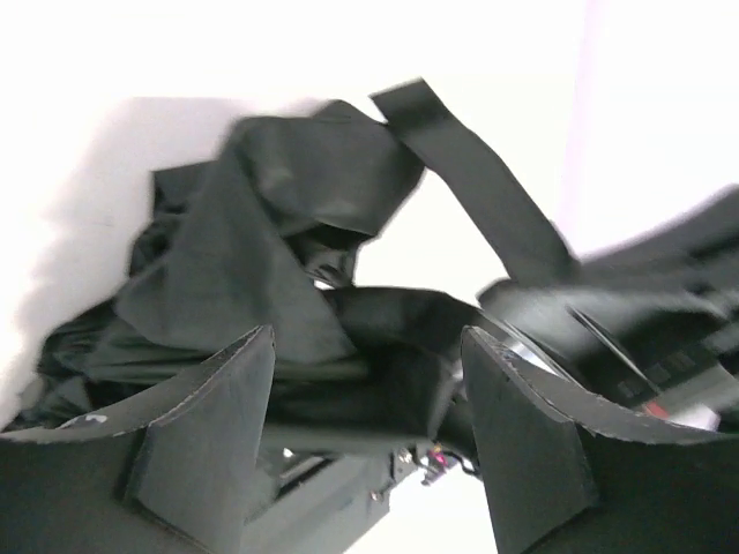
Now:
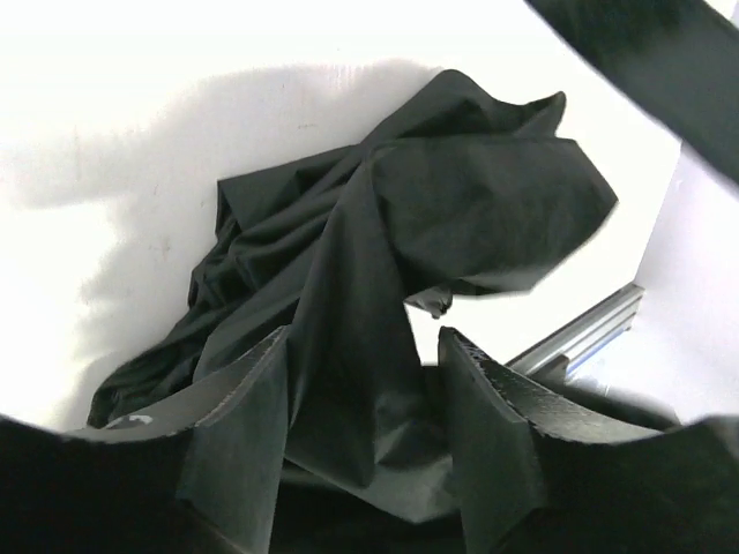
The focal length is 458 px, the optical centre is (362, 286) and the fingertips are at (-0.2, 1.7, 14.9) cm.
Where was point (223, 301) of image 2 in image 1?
[152, 258]
